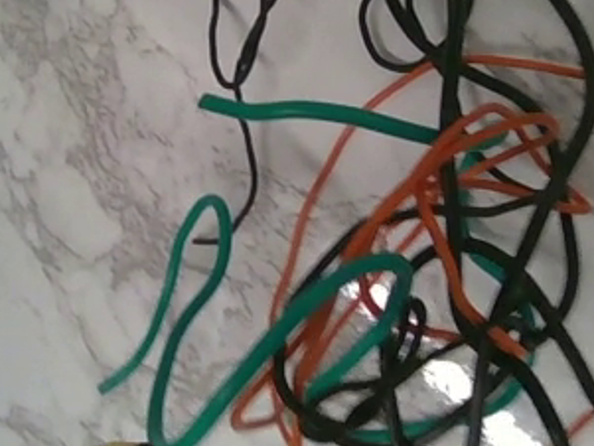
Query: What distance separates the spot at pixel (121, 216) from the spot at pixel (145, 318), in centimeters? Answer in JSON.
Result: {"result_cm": 3.1}
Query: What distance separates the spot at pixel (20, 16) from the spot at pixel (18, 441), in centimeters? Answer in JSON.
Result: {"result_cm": 14.1}
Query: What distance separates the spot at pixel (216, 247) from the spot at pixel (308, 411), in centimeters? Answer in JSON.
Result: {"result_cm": 5.2}
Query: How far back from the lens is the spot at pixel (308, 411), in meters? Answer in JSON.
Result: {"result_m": 0.185}
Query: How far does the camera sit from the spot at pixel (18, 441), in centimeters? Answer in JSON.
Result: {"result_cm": 26.2}
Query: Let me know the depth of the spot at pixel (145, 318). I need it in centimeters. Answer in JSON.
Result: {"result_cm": 22.7}
